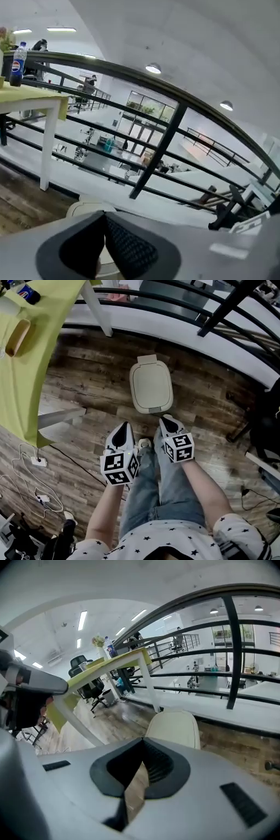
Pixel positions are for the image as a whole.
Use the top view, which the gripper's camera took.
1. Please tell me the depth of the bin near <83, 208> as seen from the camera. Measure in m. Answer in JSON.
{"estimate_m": 0.388}
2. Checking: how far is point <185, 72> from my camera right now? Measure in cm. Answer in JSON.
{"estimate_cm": 458.2}
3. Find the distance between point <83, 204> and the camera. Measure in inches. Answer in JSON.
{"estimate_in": 15.4}
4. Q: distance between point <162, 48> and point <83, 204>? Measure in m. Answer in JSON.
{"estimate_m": 4.839}
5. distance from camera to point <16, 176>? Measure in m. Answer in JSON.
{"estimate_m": 0.603}
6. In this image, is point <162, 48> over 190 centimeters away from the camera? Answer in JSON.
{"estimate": true}
